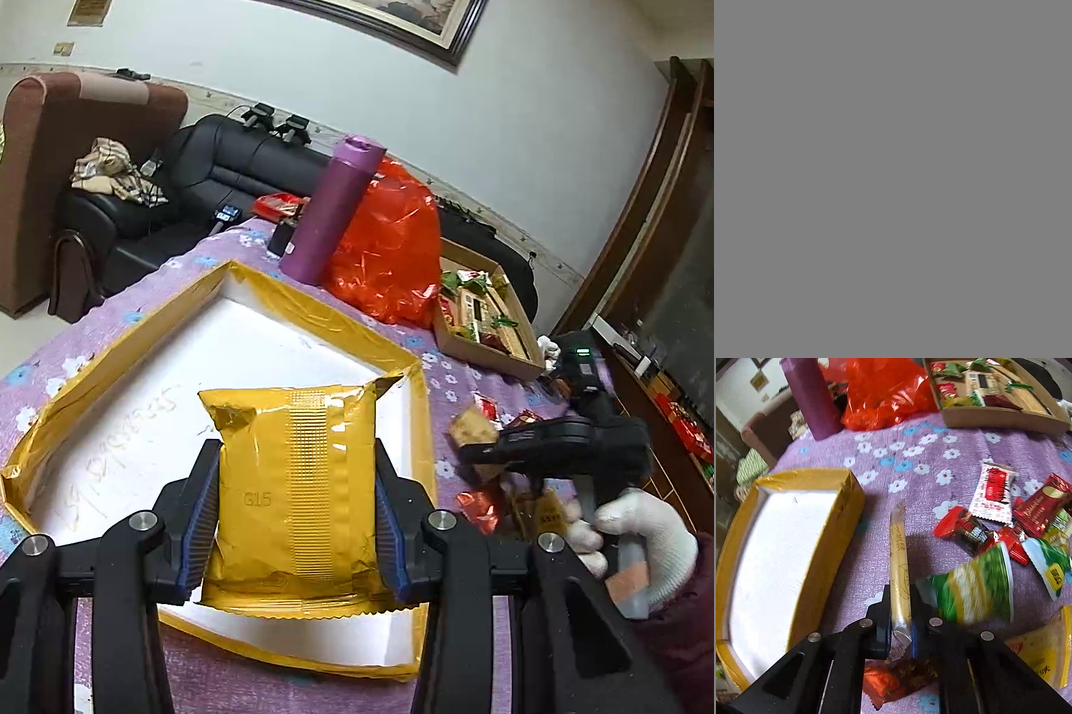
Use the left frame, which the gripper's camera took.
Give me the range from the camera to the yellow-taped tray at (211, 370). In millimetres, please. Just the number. 286
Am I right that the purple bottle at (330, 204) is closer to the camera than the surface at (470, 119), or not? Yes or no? yes
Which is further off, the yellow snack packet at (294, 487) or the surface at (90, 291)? surface at (90, 291)
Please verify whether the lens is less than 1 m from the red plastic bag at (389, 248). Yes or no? yes
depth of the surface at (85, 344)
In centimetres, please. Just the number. 22.9
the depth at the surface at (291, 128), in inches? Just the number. 57.3
